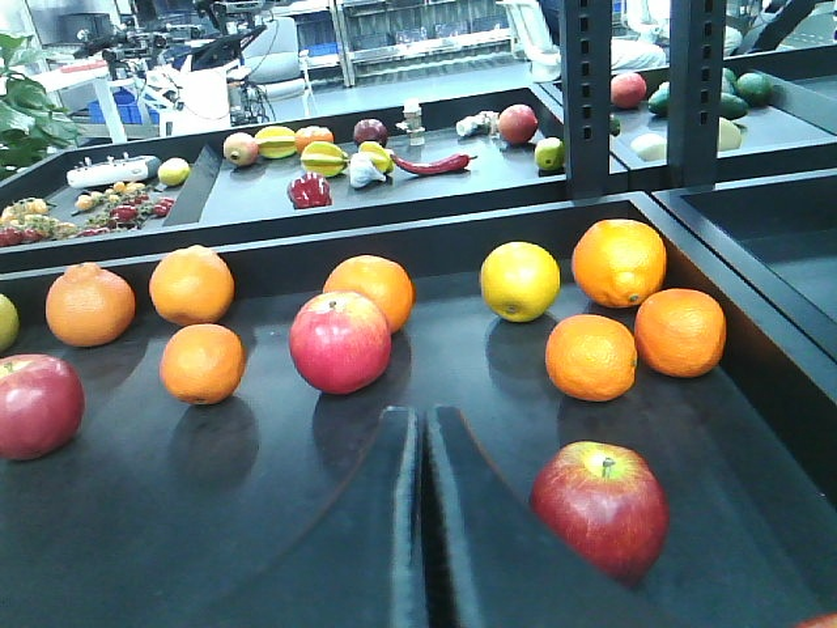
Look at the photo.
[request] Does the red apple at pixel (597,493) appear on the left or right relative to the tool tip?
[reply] right
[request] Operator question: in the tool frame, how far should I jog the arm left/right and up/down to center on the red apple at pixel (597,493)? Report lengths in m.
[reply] right by 0.099, down by 0.160
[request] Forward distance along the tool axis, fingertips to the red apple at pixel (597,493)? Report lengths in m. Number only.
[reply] 0.195
